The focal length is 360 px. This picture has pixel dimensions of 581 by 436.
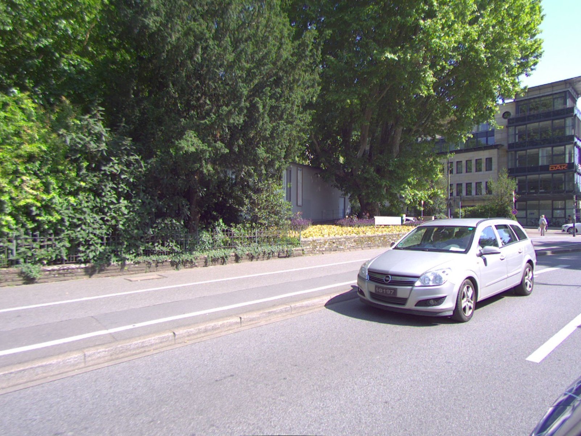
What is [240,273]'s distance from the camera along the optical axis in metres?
8.79

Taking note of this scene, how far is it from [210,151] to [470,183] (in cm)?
5918

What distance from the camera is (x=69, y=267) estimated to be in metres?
7.71

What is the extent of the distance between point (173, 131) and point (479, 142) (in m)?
60.7

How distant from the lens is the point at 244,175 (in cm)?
1180

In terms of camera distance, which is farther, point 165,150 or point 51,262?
point 165,150

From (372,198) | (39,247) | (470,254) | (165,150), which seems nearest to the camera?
(470,254)

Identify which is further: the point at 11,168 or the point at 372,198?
the point at 372,198

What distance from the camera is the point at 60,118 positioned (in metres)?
8.65

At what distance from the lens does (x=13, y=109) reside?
25.7ft

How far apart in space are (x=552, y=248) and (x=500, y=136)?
142ft

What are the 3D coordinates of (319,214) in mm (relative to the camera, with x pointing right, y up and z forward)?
(2634, 314, 33032)

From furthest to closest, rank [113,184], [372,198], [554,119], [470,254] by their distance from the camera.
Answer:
[554,119], [372,198], [113,184], [470,254]

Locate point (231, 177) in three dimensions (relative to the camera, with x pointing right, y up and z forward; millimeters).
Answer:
(-2172, 1460, 13314)

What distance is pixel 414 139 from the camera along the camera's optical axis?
29.4 m

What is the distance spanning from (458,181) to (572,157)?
14.4 metres

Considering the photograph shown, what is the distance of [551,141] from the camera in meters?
46.3

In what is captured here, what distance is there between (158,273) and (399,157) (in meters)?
23.8

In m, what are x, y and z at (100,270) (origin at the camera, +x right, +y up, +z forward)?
(-4.32, -1.15, 8.12)

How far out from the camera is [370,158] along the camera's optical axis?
113 feet

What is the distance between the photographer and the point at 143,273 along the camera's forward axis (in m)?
8.73

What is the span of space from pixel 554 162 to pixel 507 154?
629cm

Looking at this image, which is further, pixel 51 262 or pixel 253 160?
pixel 253 160
